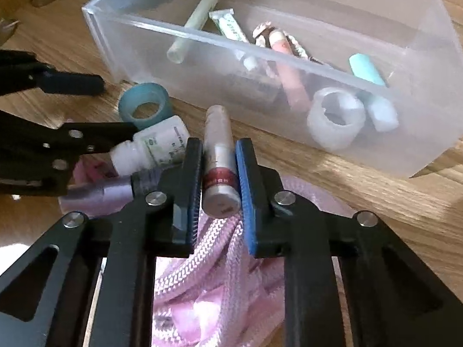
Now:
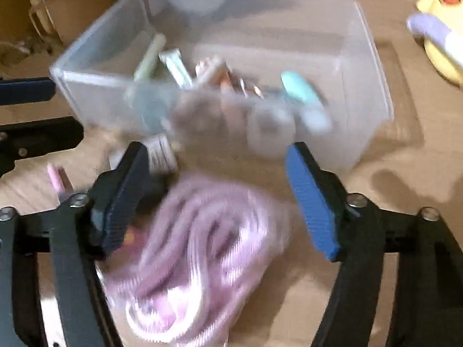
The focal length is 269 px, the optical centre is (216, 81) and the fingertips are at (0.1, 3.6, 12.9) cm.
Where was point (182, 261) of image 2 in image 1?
[215, 272]
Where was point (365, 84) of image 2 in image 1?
[439, 85]
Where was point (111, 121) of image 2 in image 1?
[147, 78]
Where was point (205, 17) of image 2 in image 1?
out of view
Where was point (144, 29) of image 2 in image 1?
out of view
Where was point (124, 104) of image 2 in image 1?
[166, 60]
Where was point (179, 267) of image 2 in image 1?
[209, 278]
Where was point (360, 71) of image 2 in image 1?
[435, 69]
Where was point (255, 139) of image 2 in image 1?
[316, 124]
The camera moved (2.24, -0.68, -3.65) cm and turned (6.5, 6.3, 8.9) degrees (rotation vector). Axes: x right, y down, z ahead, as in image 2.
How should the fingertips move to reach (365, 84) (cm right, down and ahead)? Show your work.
In image 1: (439, 85)
Lens distortion: too large to triangulate
Depth by eye: about 19.2 cm
Right of the camera: about 11.9 cm
Down from the camera: about 0.3 cm
Offset = (right, down, depth) - fingertips = (11.9, 0.3, 19.2) - (0.1, 3.6, 12.9) = (11.8, -3.3, 6.3) cm
Is that point where the fingertips would close? no
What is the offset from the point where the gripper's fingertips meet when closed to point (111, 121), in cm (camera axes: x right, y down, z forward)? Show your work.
In image 1: (147, 78)
Lens distortion: small
Without the rotation = (147, 78) rotated by (-6.5, -6.3, -8.9) degrees = (117, 123)
Parallax in x = 117 - 111 = 6 px, too small to triangulate
Depth by eye: about 23.2 cm
Right of the camera: about -9.6 cm
Down from the camera: about 3.7 cm
Offset = (right, down, depth) - fingertips = (-9.6, 3.7, 23.2) - (0.1, 3.6, 12.9) = (-9.7, 0.1, 10.3) cm
Is that point where the fingertips would close? no
